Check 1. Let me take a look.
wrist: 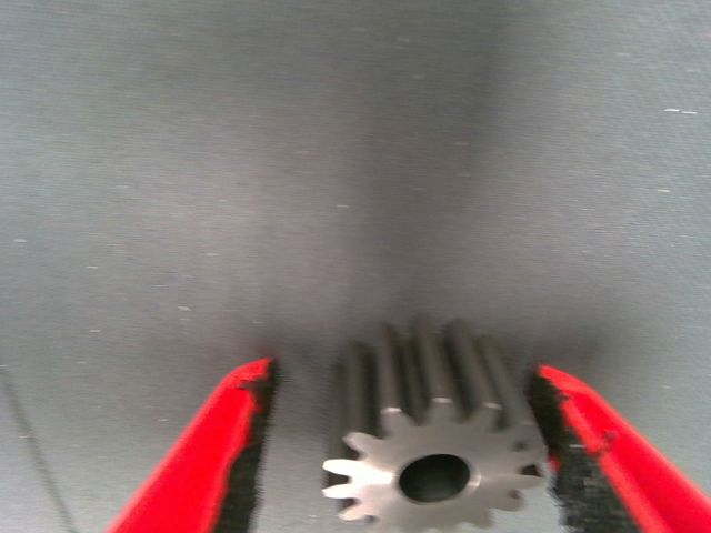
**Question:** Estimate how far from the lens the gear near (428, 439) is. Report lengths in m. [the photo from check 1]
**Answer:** 0.075 metres

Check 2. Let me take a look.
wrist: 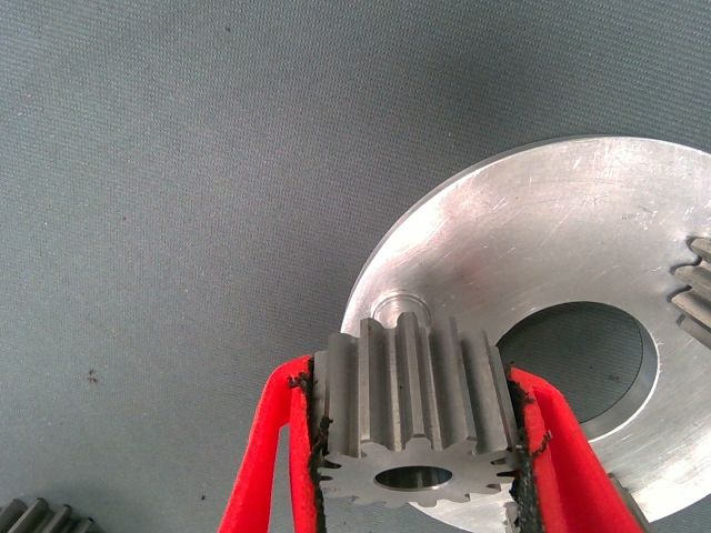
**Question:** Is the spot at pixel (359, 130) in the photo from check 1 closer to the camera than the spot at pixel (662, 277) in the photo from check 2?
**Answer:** Yes

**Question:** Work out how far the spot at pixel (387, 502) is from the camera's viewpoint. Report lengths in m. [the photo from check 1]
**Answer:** 0.080 metres

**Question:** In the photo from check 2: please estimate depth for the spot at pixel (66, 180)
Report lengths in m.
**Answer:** 0.120 metres

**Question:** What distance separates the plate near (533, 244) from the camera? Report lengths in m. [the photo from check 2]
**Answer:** 0.113 metres

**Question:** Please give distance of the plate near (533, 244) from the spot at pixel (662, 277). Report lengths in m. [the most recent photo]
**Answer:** 0.039 metres

